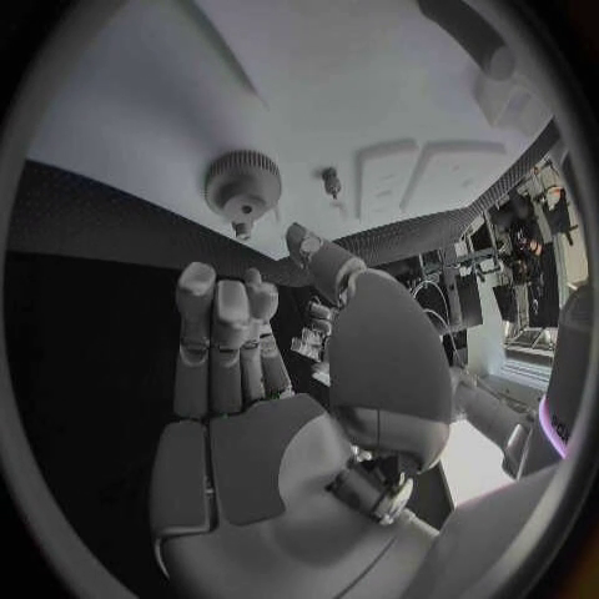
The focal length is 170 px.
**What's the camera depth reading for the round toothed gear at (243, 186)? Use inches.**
3.9

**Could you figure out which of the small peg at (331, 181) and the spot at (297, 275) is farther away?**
spot at (297, 275)

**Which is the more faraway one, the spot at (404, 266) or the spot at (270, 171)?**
spot at (404, 266)

